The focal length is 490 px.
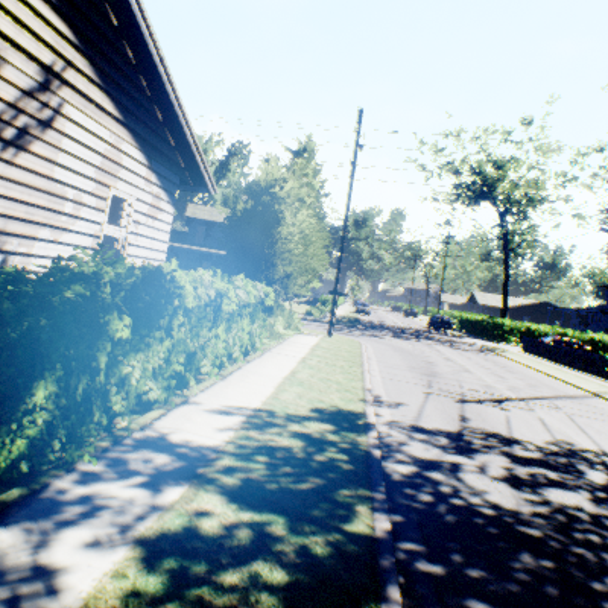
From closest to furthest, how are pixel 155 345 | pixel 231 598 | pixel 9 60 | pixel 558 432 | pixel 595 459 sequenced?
pixel 231 598 < pixel 9 60 < pixel 155 345 < pixel 595 459 < pixel 558 432

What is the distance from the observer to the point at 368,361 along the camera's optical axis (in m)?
19.4

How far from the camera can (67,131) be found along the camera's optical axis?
6.69 meters

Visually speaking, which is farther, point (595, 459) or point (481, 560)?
point (595, 459)

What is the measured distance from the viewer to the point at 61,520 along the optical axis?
4.18 m

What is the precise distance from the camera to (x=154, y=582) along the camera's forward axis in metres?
3.70

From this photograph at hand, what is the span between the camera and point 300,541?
474 cm

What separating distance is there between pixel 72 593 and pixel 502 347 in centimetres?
4407

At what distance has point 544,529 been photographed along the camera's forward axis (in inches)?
258

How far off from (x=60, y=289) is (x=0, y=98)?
307cm

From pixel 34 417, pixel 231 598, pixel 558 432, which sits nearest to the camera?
pixel 231 598

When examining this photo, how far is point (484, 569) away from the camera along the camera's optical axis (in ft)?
17.3

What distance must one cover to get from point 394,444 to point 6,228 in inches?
274

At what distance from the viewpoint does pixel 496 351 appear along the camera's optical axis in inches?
1399

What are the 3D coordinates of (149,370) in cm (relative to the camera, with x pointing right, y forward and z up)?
(-220, 682, -90)

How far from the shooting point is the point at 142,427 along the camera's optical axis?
6788 mm

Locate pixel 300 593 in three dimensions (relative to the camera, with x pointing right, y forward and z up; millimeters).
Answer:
(-69, 3997, -2119)

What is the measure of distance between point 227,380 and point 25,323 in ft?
22.6

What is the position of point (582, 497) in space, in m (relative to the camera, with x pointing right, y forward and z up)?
(3.93, 8.03, -2.69)

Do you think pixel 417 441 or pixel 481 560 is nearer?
pixel 481 560

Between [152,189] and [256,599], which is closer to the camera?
[256,599]

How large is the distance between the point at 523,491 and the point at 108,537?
597 cm

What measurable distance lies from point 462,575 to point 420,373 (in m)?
13.7
